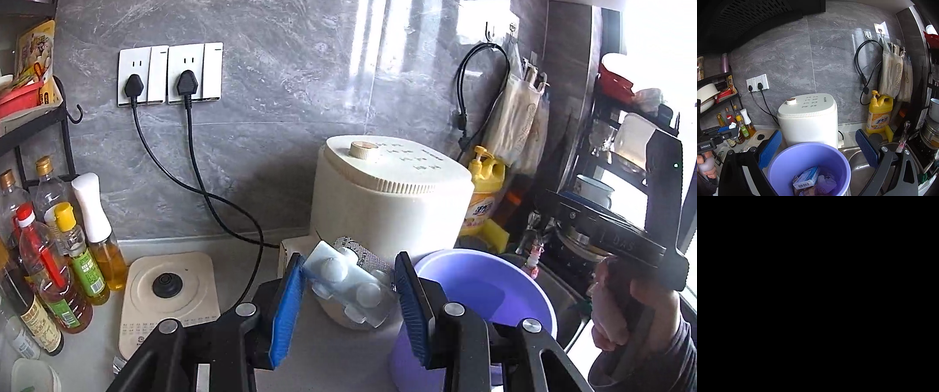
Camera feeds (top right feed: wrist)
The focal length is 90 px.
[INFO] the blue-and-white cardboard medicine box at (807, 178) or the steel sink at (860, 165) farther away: the steel sink
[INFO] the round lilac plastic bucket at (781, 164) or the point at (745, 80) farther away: the point at (745, 80)
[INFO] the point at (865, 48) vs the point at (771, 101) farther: the point at (771, 101)
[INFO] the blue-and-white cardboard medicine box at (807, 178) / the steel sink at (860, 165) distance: 10 in
